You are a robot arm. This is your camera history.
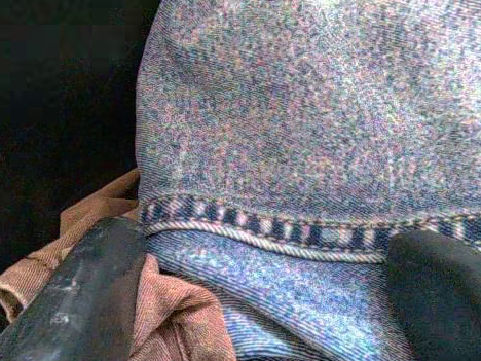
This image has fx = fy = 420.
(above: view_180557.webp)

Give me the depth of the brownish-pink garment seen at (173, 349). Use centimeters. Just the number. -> 8.9
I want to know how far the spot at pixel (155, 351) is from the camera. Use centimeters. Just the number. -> 8.9
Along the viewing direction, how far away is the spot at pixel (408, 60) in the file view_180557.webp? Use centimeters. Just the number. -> 10.4
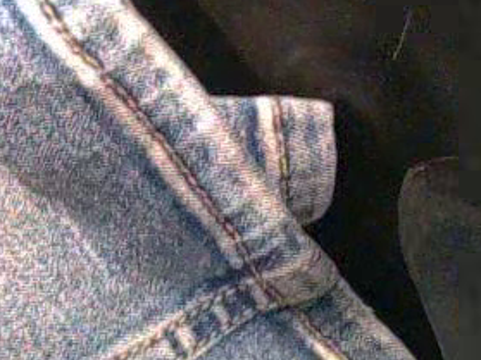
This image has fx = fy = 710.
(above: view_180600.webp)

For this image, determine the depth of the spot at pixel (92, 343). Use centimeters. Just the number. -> 12.4
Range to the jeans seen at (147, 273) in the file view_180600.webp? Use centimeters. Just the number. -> 12.0
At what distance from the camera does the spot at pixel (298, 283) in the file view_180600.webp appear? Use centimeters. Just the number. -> 12.1
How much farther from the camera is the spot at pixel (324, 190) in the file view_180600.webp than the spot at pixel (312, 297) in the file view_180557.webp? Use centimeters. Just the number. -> 2.8
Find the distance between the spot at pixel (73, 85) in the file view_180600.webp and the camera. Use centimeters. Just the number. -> 10.4
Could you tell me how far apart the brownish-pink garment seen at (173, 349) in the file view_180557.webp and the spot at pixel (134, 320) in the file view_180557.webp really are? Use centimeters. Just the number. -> 1.2
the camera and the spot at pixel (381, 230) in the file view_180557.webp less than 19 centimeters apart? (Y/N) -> Y
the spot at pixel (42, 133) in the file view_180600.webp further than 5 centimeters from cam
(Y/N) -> Y
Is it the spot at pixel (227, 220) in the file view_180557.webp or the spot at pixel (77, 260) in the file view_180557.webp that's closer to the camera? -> spot at pixel (77, 260) in the file view_180557.webp
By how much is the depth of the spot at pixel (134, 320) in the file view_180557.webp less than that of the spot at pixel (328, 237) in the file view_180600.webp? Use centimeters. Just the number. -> 4.7
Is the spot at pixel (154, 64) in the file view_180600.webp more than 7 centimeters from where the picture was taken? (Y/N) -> Y
